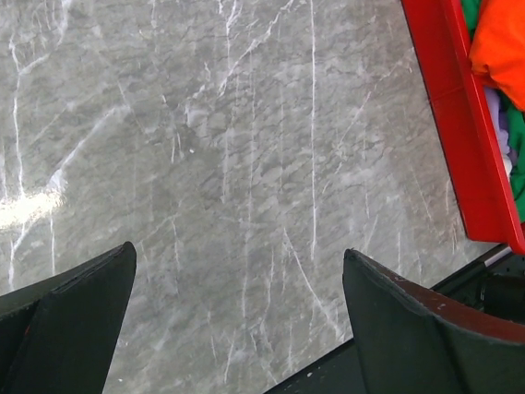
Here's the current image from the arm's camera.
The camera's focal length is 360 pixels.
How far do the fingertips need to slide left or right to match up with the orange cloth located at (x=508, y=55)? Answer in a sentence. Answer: With respect to the gripper tips, the lateral displacement of the orange cloth located at (x=508, y=55) is 10.9 in to the right.
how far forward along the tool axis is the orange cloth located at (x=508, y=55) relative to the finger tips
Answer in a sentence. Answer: The remaining forward travel before the fingers are even with the orange cloth located at (x=508, y=55) is 11.7 in.
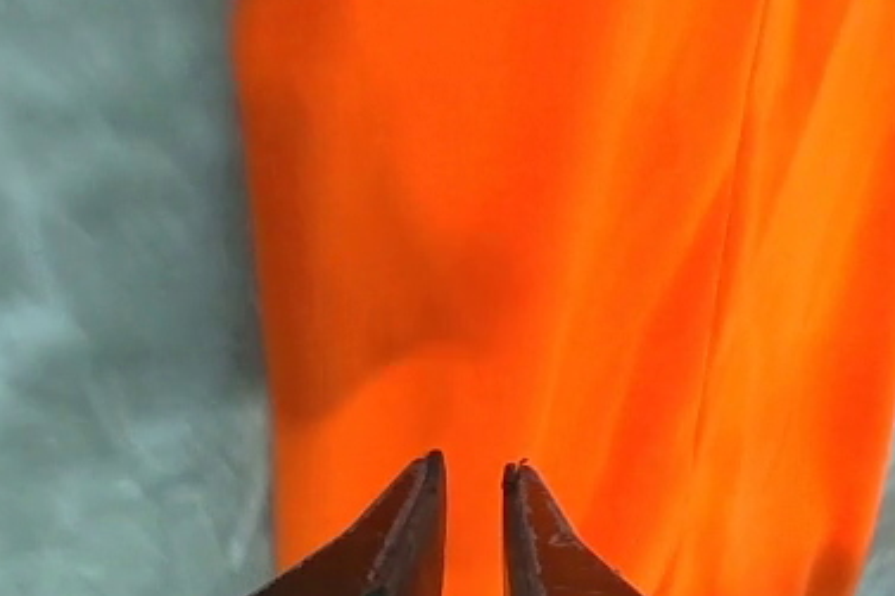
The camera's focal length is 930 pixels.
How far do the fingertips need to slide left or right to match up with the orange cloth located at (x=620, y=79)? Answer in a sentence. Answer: With respect to the gripper tips, the lateral displacement of the orange cloth located at (x=620, y=79) is 1.0 in to the right.
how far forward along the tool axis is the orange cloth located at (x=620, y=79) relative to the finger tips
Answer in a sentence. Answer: The remaining forward travel before the fingers are even with the orange cloth located at (x=620, y=79) is 2.4 in.
